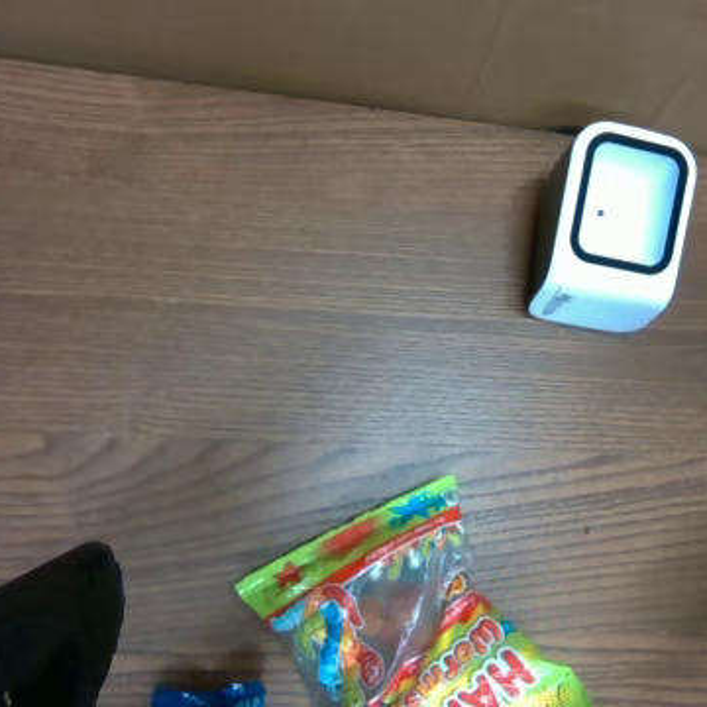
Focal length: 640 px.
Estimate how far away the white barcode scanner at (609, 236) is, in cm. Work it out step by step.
Actual span ≈ 13.9 cm
Edge pixels: (591, 329), (631, 126)
Apparent span = √((631 − 591)² + (329 − 126)²) = 207 px
Distance = focal length × actual span ÷ apparent span = 640 × 13.9 ÷ 207 = 43.0 cm
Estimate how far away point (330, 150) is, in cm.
46.5
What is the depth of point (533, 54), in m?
0.432
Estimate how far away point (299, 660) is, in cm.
6.9
